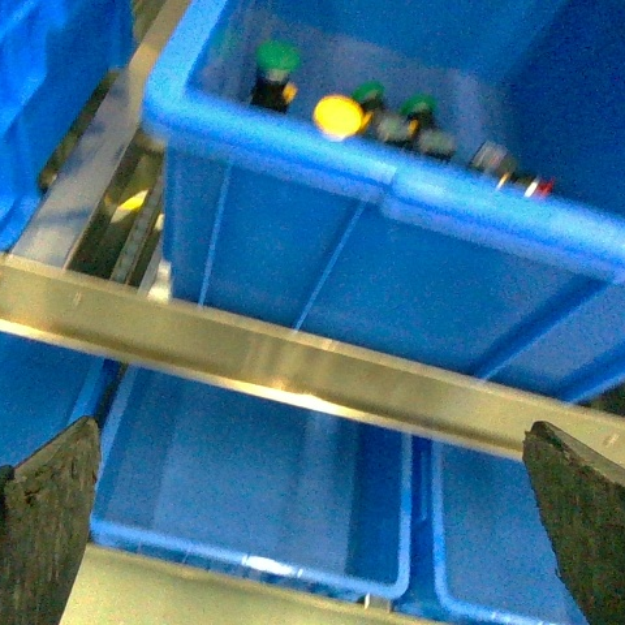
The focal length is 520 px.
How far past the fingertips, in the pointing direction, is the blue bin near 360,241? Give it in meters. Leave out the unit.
0.169
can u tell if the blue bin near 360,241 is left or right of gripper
right
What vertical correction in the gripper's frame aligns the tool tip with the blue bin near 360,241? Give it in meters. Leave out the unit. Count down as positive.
0.027
